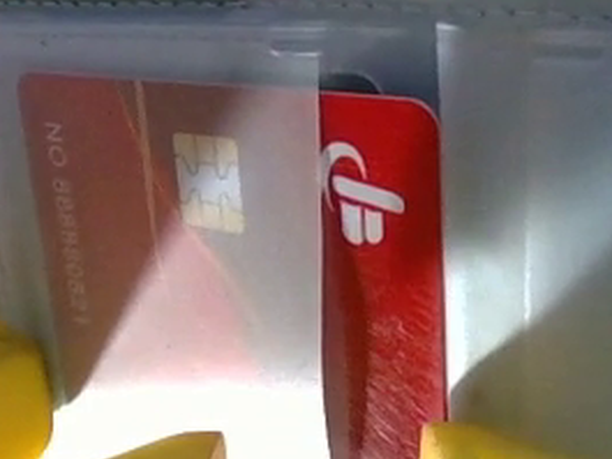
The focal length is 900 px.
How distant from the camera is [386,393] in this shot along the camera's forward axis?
0.10 metres

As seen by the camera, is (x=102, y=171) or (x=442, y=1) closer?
(x=442, y=1)

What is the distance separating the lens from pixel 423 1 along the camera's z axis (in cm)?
8.5

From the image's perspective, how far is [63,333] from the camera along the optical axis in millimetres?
120

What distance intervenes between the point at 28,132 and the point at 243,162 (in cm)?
3.3

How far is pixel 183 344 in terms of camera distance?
10.8 cm

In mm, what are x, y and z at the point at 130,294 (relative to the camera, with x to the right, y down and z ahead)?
(-21, 8, 110)

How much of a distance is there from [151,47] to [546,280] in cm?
4.7

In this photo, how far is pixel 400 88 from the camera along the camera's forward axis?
8.3cm

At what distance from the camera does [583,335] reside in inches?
3.28

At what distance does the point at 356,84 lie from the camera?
8.4cm

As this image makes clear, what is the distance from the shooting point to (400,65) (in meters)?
0.08

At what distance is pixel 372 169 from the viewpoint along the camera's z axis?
86mm

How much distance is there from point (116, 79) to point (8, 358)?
41mm

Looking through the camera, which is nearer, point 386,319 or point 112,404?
point 386,319

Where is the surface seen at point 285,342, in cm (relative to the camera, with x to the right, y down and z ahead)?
(-0.2, 1.2, 10.0)

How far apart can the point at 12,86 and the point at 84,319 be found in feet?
0.10

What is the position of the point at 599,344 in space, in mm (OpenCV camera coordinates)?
(27, 10, 83)

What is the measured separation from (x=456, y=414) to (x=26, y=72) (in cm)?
6.3

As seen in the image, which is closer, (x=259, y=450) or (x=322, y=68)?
(x=322, y=68)
